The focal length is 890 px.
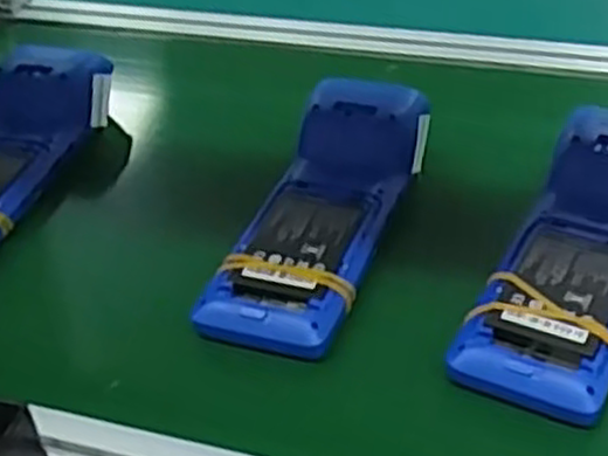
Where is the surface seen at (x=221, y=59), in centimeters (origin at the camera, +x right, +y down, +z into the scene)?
(-11.0, -22.7, 119.9)

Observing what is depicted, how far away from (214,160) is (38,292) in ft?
1.052

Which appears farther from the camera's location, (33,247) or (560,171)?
(33,247)

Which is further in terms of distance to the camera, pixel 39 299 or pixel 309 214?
pixel 39 299

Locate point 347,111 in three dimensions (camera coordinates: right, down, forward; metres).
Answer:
(0.029, -0.077, 0.590)

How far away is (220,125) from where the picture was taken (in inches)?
47.30

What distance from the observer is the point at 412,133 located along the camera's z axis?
58.5 cm

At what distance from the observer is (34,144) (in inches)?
25.74

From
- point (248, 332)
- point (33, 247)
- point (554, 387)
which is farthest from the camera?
point (33, 247)

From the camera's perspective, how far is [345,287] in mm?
501

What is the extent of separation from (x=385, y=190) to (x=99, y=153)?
0.249 metres

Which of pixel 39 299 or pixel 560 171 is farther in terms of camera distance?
pixel 39 299

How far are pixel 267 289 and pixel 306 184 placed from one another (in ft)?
0.341

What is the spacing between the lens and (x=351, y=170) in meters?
0.587

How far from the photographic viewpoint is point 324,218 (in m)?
0.544

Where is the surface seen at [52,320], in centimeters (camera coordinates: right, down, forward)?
(-28.0, 10.3, 100.6)

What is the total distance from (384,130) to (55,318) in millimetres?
565

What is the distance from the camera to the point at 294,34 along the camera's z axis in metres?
0.775

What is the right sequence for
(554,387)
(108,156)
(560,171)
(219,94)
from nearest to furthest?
(554,387)
(560,171)
(108,156)
(219,94)

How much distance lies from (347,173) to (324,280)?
0.109 meters

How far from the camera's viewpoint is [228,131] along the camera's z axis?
3.992 ft

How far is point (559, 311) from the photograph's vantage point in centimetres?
46.3

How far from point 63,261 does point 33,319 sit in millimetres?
71
